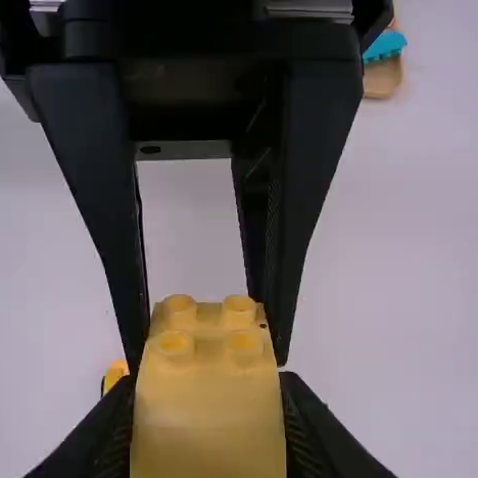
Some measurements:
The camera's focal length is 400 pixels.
The yellow block at (208,428) has a depth from the camera of 3 in.
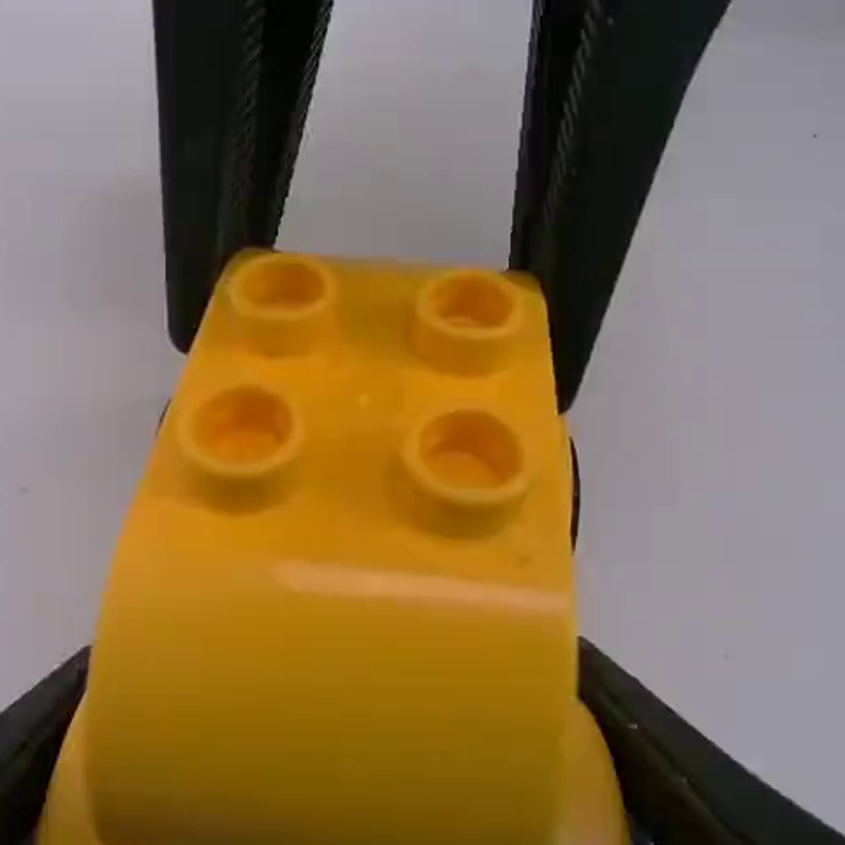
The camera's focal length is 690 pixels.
The yellow block at (335,655) has a depth from the camera of 2 in.
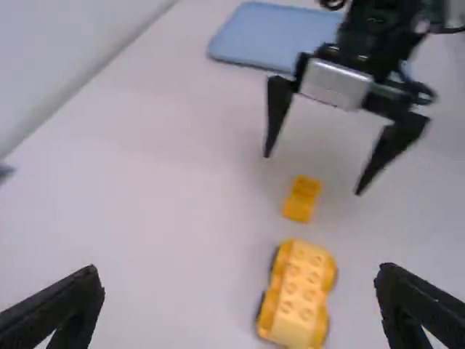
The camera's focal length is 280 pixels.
The curved yellow block at (293,316) has a depth from the camera of 9 in.
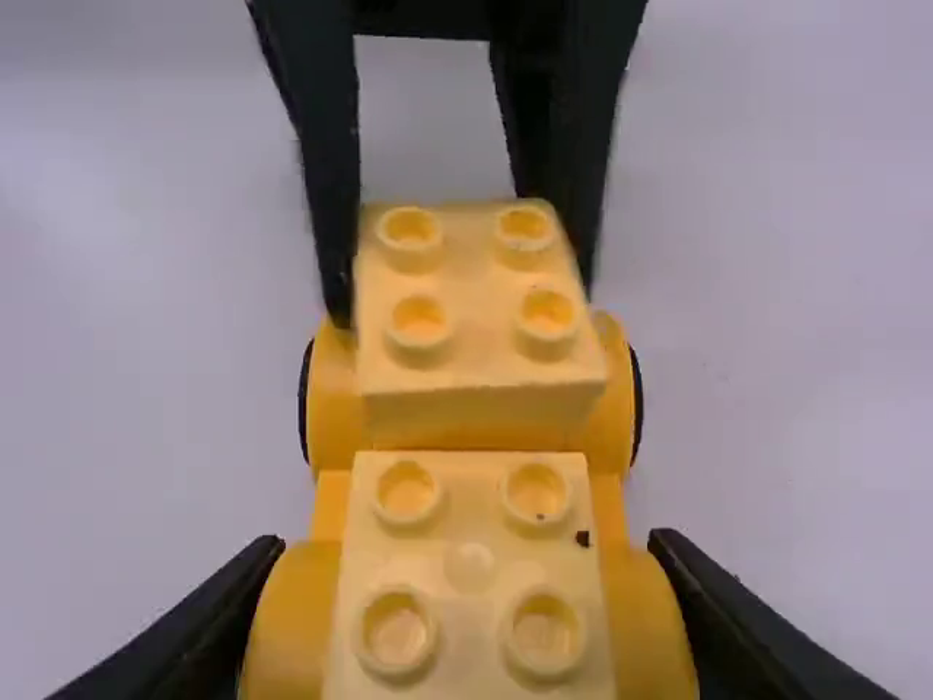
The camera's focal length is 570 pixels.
The block at (471,589) has a depth from the camera of 3 in.
